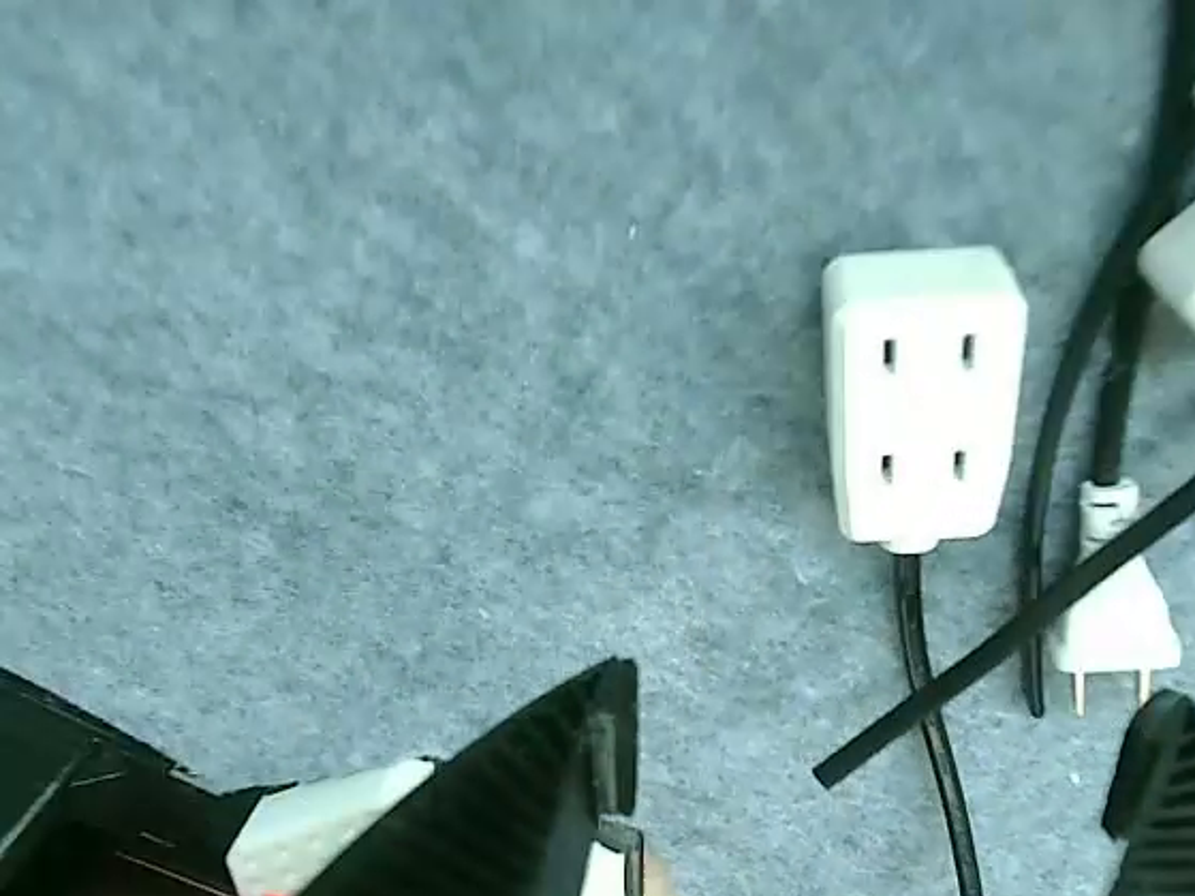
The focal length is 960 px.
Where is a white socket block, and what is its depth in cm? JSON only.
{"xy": [926, 394], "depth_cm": 15.6}
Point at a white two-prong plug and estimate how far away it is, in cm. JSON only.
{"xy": [1114, 623], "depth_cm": 18.8}
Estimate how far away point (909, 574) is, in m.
0.196
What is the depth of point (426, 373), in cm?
18.3
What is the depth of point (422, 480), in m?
0.195
